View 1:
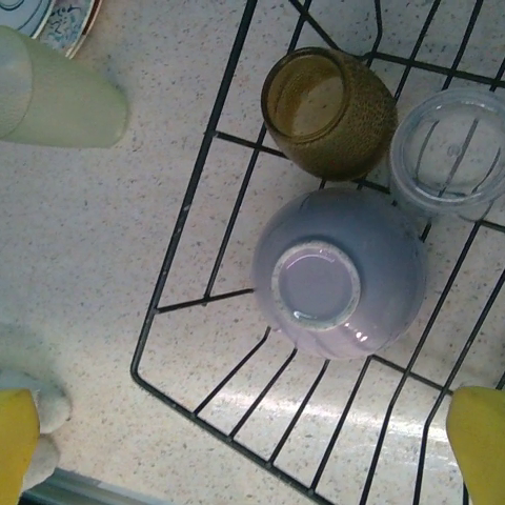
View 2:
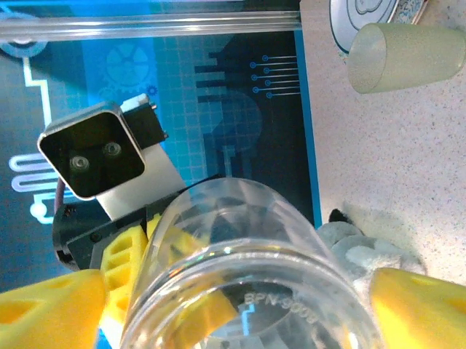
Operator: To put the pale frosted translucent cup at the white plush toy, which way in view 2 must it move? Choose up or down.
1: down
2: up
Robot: 1
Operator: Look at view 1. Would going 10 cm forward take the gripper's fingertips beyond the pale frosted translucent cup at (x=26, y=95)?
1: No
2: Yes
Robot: 1
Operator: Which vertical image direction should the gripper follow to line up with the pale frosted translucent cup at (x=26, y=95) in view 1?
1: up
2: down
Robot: 1
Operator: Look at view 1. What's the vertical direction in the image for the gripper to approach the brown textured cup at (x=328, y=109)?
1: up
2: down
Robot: 1
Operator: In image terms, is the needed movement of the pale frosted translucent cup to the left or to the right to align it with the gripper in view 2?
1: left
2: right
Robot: 1
